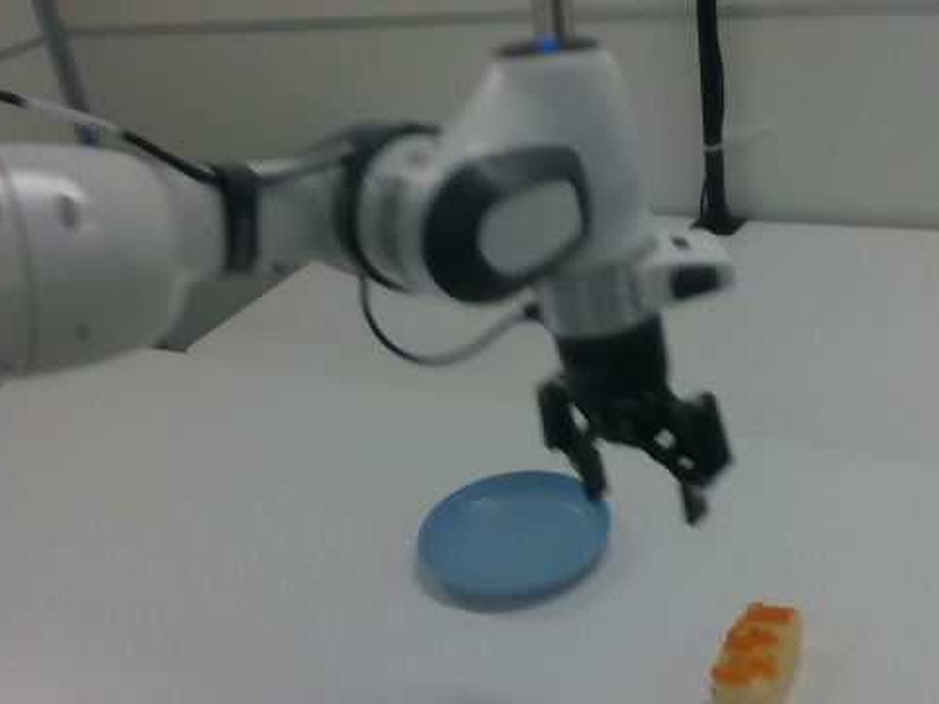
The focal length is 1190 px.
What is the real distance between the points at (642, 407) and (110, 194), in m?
0.389
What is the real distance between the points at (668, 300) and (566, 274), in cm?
7.1
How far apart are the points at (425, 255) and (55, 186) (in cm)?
20.4
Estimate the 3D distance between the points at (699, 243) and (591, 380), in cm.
11.3
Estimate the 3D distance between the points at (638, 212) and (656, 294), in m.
0.053
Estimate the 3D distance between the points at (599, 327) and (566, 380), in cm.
6.3
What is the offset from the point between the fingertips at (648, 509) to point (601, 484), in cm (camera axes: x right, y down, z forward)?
-3.4, -1.9, 2.3
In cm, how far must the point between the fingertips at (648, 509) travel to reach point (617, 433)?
7.5
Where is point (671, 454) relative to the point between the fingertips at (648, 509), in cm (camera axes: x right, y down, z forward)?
1.1, -4.0, -6.5
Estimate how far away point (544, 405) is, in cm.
87.2
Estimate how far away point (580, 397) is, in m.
0.804
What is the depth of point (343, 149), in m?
0.725
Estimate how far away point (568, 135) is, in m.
0.689
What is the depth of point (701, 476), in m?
0.811
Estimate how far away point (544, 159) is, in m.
0.673
